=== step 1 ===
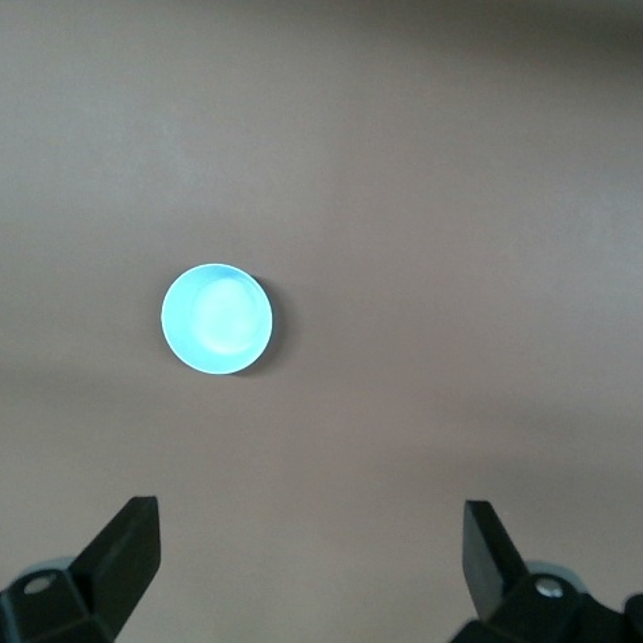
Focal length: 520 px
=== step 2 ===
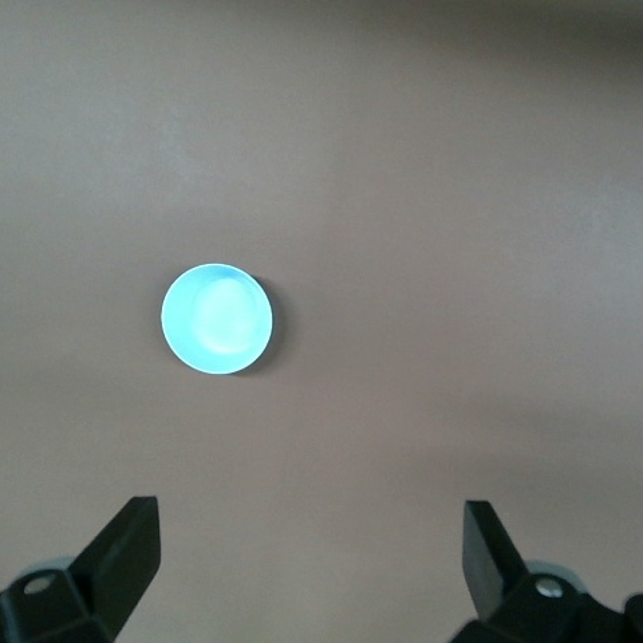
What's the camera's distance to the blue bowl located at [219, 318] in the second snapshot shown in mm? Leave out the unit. 596
